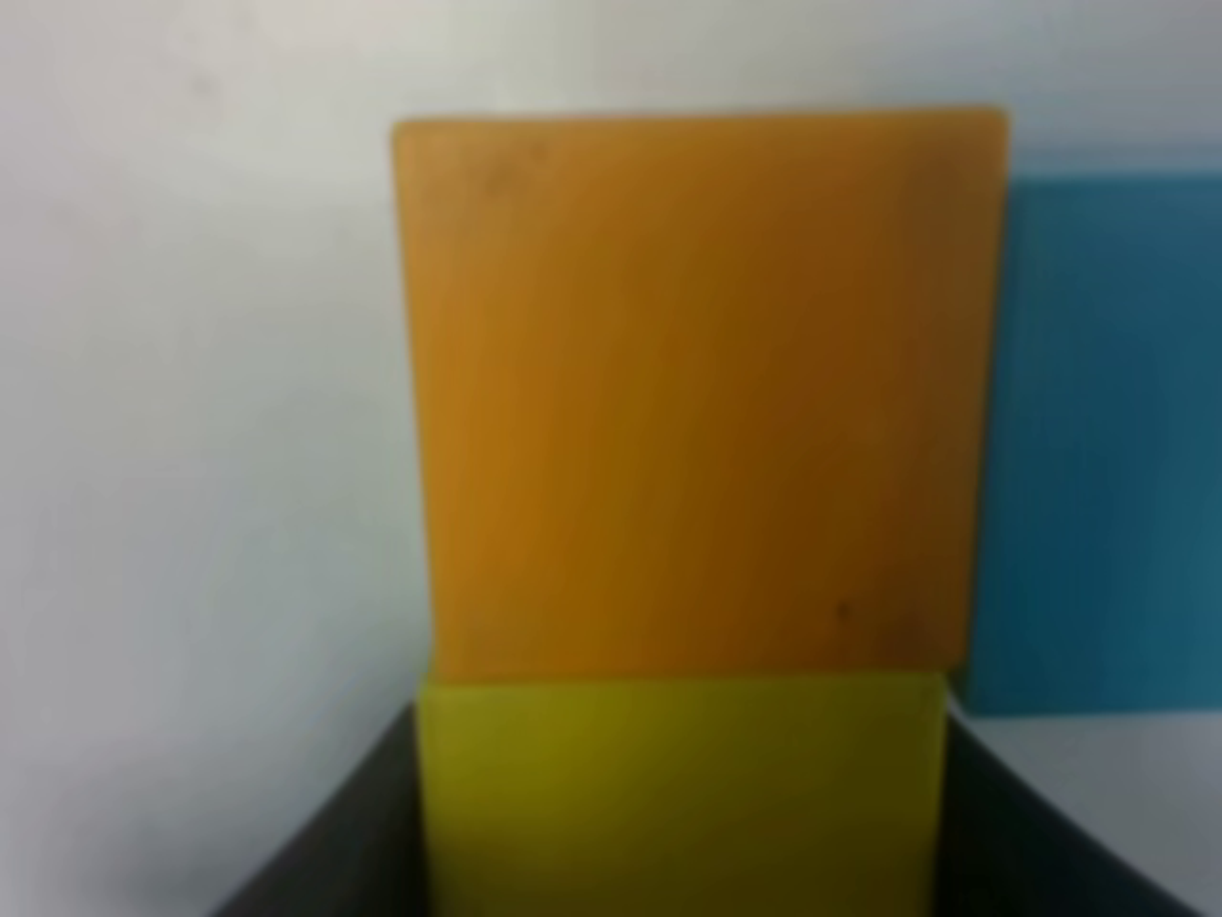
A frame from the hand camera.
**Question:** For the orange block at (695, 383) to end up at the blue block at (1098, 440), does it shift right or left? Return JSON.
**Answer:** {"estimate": "right"}

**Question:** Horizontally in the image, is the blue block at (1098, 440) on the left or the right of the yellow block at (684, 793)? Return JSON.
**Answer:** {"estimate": "right"}

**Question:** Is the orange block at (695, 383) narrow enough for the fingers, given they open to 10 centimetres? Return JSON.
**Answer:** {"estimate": true}

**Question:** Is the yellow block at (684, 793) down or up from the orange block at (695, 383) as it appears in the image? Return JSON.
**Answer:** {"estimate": "down"}

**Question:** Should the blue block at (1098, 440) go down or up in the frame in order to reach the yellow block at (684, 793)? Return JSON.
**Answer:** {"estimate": "down"}

